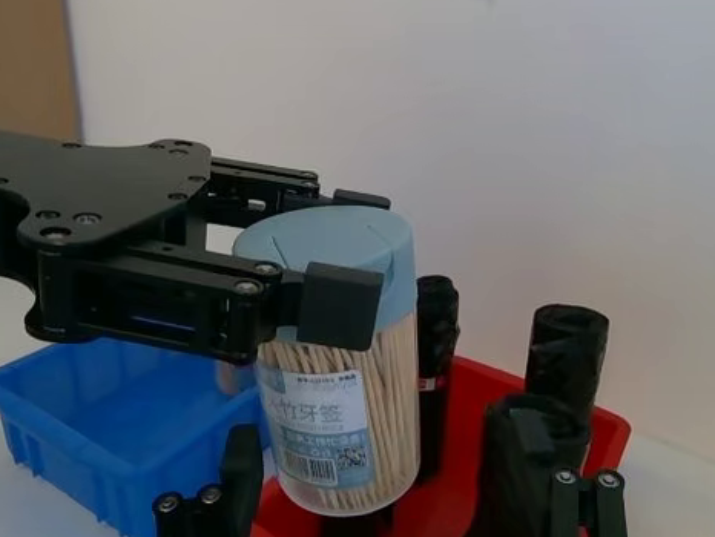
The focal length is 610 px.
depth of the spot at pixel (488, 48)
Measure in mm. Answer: approximately 505 millimeters
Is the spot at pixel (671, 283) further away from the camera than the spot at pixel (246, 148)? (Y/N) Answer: N
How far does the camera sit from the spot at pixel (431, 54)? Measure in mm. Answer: approximately 536 millimeters
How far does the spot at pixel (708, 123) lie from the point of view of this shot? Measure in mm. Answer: approximately 428 millimeters
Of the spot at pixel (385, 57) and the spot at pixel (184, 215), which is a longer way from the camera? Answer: the spot at pixel (385, 57)
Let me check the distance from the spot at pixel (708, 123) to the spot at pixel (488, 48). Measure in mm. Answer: approximately 182 millimeters
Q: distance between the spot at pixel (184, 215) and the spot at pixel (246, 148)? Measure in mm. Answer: approximately 560 millimeters
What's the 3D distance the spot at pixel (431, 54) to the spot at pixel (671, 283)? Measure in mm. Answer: approximately 282 millimeters
